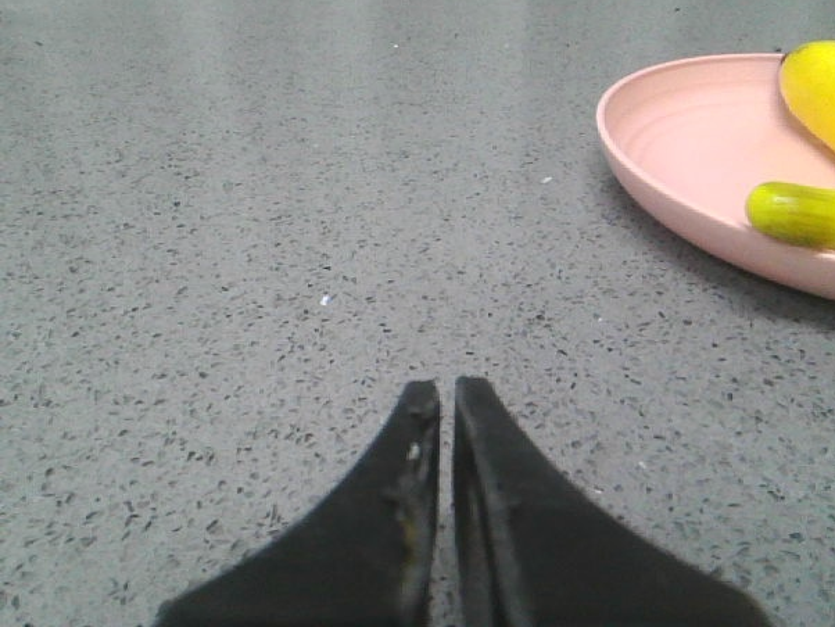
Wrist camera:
1. how far to the plate at [695, 131] from the fingertips
[m] Digits only.
0.258
